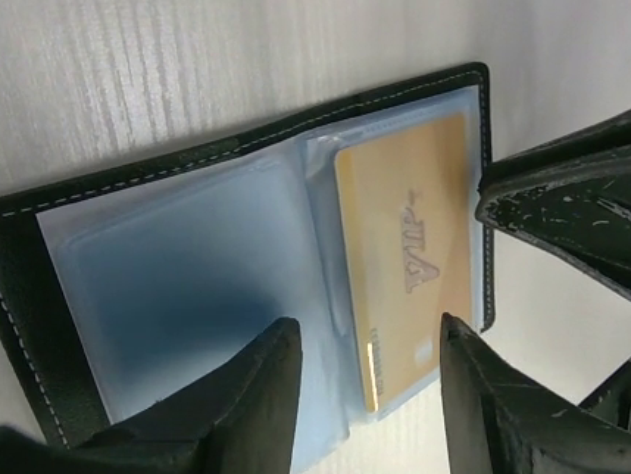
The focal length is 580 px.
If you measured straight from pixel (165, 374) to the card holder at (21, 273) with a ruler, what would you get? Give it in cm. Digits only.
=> 4.2
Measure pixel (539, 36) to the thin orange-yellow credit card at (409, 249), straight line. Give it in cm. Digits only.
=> 10.0
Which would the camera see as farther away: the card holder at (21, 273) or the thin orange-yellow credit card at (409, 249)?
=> thin orange-yellow credit card
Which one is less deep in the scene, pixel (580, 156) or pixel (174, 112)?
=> pixel (174, 112)
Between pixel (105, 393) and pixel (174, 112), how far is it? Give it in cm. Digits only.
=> 6.7
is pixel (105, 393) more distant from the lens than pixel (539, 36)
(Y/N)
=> N
